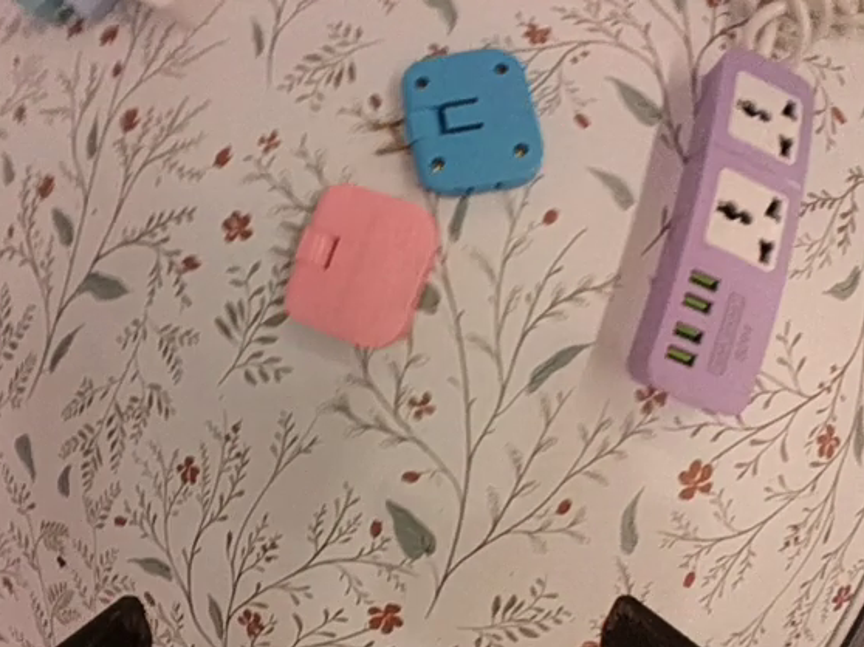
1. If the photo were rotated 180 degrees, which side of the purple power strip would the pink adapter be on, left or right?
right
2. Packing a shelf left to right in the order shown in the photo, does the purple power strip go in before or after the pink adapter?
after
